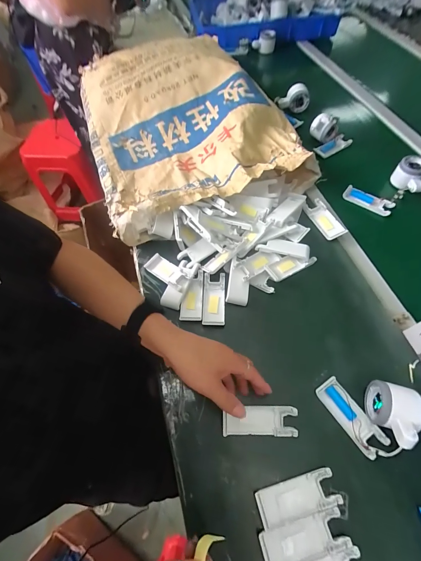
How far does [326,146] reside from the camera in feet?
2.373

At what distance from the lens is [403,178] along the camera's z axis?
62.7cm

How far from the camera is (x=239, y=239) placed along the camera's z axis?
53.1cm

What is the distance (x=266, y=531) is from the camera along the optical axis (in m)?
0.327

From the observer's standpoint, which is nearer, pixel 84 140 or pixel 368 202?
pixel 368 202

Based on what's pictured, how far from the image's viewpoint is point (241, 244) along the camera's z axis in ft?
1.708

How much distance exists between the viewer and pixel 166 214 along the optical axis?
540 millimetres

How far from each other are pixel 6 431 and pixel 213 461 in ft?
0.835

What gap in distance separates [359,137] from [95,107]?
789 millimetres

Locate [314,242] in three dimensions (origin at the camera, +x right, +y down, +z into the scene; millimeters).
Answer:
(214, -79, 548)

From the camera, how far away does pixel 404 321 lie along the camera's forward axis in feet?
1.495

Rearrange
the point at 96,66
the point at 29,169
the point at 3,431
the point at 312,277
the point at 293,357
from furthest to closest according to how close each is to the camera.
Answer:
1. the point at 29,169
2. the point at 96,66
3. the point at 312,277
4. the point at 293,357
5. the point at 3,431

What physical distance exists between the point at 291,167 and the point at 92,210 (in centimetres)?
72.8

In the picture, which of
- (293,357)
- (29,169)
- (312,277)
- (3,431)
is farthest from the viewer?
(29,169)

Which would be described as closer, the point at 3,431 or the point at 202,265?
the point at 3,431

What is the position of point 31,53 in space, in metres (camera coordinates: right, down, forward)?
(-0.741, -0.941, 1.100)

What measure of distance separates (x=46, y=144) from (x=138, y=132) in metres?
0.941

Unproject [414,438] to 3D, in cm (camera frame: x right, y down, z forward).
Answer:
(24.4, 18.9, 31.9)

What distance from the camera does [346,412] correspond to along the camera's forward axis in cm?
38.6

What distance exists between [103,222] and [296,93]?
2.542ft

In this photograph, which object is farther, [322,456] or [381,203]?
[381,203]

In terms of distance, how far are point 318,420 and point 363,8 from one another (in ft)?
6.206

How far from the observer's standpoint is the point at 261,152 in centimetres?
61.0
